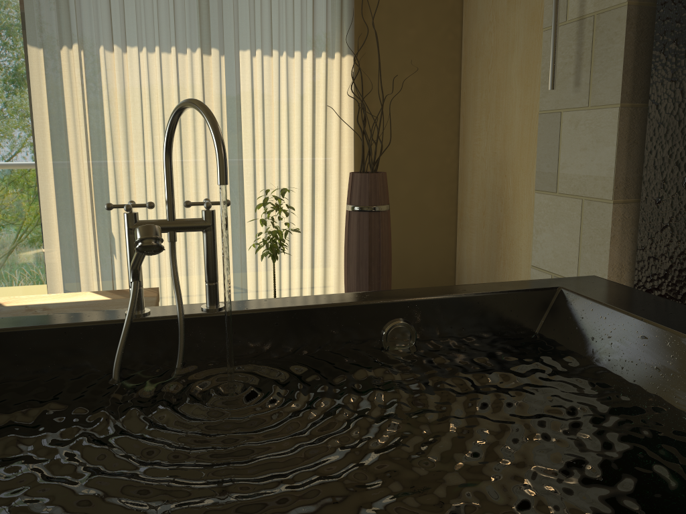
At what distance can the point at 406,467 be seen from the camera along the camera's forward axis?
90 cm

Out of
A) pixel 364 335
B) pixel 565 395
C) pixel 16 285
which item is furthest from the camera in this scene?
pixel 16 285

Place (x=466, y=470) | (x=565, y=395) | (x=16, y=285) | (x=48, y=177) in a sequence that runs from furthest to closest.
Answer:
(x=16, y=285)
(x=48, y=177)
(x=565, y=395)
(x=466, y=470)

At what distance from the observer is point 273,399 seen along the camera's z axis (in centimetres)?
114

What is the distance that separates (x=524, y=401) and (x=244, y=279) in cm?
257

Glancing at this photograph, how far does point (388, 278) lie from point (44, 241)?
188 cm

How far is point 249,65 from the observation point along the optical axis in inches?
132

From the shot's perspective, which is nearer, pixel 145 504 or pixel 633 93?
pixel 145 504

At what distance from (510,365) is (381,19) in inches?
108

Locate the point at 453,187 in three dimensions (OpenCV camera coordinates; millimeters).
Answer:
(707, -387, 3811)

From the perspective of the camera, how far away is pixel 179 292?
1300mm

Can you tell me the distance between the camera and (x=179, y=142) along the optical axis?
3322 mm

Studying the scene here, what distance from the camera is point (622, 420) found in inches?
41.2

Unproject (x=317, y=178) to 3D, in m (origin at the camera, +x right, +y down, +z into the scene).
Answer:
(-0.15, -0.41, 3.53)

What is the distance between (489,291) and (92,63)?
2594 millimetres

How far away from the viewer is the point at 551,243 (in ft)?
7.53

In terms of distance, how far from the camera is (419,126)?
145 inches

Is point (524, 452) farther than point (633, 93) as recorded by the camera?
No

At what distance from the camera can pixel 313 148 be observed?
3.50 m

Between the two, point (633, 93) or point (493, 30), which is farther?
point (493, 30)

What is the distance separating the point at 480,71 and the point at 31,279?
2866 millimetres

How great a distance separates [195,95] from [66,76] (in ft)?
2.16

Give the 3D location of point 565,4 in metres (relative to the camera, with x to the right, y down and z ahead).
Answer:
(0.80, -0.88, 2.14)
